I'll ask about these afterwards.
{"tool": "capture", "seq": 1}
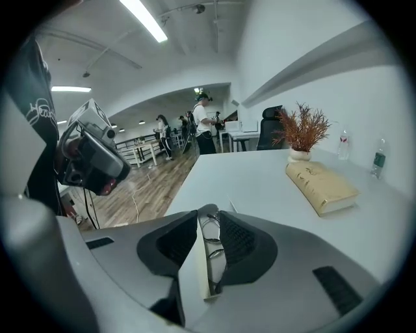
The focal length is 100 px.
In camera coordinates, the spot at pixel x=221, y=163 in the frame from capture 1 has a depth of 0.50 metres.
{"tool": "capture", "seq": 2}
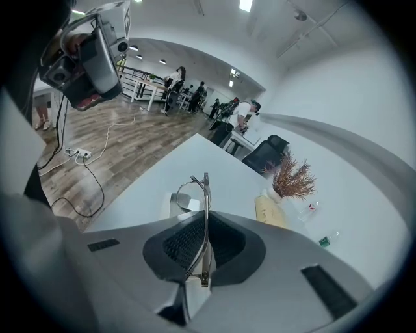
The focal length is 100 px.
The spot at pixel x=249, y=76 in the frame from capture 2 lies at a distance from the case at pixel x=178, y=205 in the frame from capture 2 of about 3.12 metres.
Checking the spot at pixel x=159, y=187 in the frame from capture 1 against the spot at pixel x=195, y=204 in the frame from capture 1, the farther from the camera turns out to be the spot at pixel x=159, y=187 in the frame from capture 1.
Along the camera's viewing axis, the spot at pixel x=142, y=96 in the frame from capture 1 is 2.41 metres out.
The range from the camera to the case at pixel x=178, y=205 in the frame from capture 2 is 0.20 metres.
